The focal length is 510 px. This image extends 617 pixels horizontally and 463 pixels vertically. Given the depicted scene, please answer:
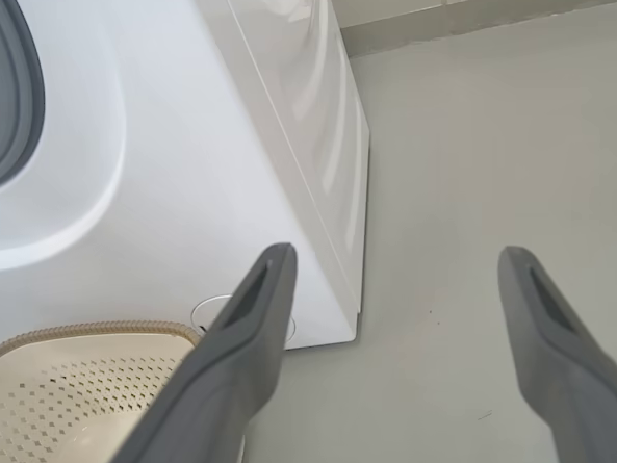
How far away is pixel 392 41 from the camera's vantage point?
3.440 feet

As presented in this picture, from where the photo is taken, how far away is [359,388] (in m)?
0.542

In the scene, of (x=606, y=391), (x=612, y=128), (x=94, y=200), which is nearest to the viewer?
(x=606, y=391)

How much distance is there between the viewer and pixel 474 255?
0.604 metres

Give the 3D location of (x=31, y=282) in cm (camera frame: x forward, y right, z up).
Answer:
(53.9, -26.1, -4.7)

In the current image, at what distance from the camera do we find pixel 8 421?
588 mm

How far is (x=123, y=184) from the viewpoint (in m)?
0.434

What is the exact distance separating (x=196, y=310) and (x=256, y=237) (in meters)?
0.128

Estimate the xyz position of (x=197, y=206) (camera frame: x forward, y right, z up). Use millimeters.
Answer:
(442, -90, 21)

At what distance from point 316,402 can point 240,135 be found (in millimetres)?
299

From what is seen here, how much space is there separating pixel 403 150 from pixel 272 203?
0.424 meters

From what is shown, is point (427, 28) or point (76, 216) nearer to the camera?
point (76, 216)

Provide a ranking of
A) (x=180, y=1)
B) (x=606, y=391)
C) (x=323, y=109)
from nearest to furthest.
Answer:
(x=606, y=391) < (x=180, y=1) < (x=323, y=109)

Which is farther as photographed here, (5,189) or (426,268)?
(426,268)

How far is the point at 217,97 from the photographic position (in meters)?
0.364

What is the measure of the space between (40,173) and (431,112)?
0.599 m

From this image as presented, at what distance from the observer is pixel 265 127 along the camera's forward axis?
397mm

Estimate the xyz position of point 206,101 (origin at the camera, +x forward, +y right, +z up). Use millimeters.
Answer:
(367, -70, 91)

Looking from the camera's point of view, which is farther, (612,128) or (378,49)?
(378,49)

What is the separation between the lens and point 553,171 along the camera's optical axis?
65.5 centimetres

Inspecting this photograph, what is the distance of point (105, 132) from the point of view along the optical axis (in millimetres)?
412

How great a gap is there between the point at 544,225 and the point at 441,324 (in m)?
0.181

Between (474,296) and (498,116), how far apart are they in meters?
0.350
